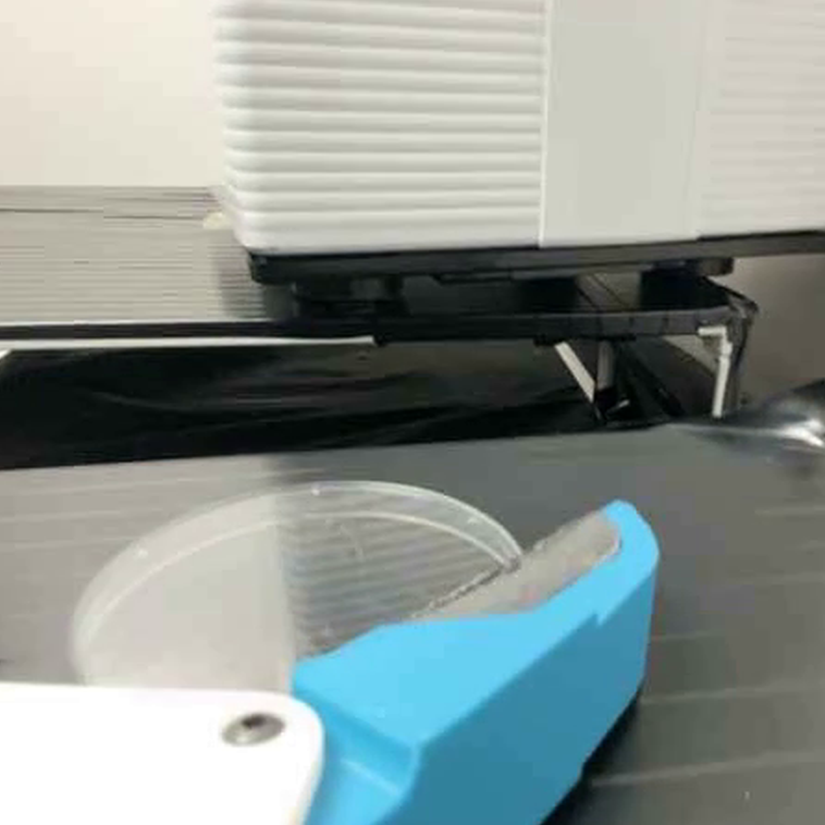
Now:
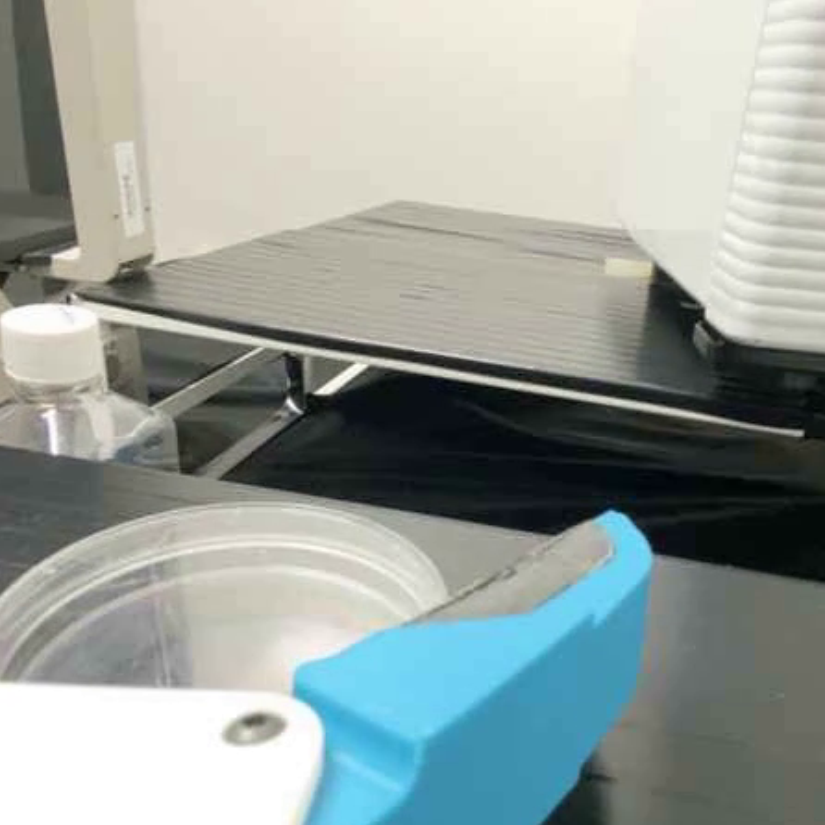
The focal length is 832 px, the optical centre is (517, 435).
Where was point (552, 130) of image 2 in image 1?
[150, 94]
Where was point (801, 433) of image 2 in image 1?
[372, 339]
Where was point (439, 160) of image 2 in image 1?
[29, 139]
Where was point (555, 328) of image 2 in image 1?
[126, 283]
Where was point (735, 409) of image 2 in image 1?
[305, 328]
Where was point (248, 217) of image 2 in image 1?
out of view
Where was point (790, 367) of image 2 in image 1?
[322, 272]
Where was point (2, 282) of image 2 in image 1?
out of view
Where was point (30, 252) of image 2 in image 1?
out of view
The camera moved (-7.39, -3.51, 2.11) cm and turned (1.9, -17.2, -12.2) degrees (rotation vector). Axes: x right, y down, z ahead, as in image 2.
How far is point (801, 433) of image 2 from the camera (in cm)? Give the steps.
Same point in image 1: (372, 339)
Lens distortion: small
Without the rotation = (372, 339) rotated by (-1.9, 17.2, 12.2) degrees = (643, 365)
Shift in x = 643 - 801 = -158 px
Pixels from centre = 643 - 517 = 126 px
Depth = (focal length * move right - pixels from centre * move ahead) / shift = (832 * (-7.39) - 126 * 2.11) / (-158) = (-6148.48 - 265.86) / (-158) = -6414.34 / (-158) = 40.6 cm
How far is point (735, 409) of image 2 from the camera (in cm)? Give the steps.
Same point in image 1: (305, 328)
Lens distortion: small
Without the rotation = (305, 328) rotated by (-1.9, 17.2, 12.2) degrees = (581, 343)
Shift in x = 581 - 735 = -154 px
Pixels from centre = 581 - 517 = 64 px
Depth = (focal length * move right - pixels from centre * move ahead) / shift = (832 * (-7.39) - 64 * 2.11) / (-154) = (-6148.48 - 135.04) / (-154) = -6283.52 / (-154) = 40.8 cm
